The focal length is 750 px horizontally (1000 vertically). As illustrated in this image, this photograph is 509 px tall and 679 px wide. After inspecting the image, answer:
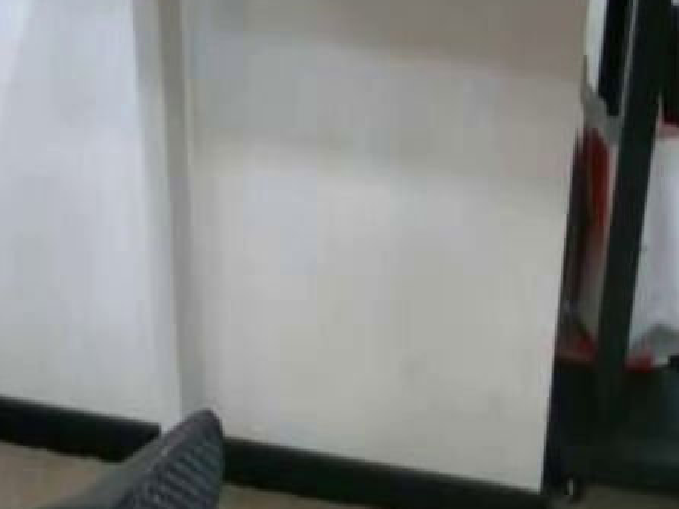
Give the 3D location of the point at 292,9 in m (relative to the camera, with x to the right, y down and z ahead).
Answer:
(-0.046, -0.196, 0.847)

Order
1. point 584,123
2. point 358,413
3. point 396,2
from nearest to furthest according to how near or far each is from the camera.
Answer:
point 396,2 < point 358,413 < point 584,123

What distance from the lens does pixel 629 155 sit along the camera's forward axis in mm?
895

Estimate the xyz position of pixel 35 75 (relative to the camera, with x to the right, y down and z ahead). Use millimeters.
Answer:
(-344, -151, 943)

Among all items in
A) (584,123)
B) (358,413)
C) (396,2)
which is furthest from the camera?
(584,123)

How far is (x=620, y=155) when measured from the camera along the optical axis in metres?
0.903

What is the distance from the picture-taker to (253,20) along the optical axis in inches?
33.87

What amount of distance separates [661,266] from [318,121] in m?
0.507

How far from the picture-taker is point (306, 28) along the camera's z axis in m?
0.847

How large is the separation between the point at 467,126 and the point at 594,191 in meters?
0.306

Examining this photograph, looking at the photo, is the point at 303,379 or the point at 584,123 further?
the point at 584,123

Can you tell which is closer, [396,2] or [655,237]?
[396,2]

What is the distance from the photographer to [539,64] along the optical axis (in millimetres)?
793

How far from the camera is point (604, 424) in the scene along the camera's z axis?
966mm

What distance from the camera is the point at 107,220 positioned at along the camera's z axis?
96.1 cm

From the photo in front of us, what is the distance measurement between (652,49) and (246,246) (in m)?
0.514

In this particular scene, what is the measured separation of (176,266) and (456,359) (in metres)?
0.325

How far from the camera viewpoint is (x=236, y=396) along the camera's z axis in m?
0.962

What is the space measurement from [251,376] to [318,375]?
0.281 feet

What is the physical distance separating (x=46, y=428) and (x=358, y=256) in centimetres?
46.3

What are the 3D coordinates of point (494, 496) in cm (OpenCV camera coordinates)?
(19.3, 22.6, 89.7)

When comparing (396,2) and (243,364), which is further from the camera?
(243,364)

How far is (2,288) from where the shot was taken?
1.015m
